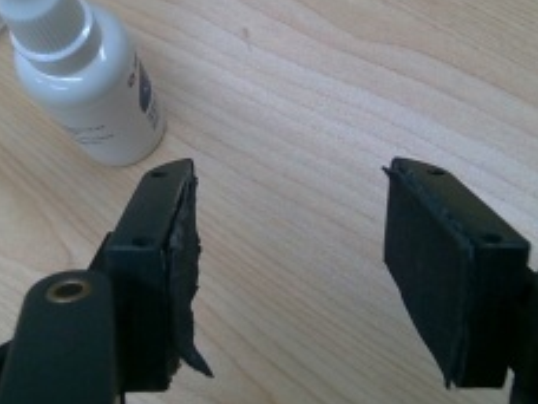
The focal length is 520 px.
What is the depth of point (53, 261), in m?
0.165
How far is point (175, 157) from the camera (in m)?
0.175
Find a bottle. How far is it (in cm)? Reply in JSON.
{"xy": [79, 76], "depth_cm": 12.7}
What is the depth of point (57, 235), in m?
0.168
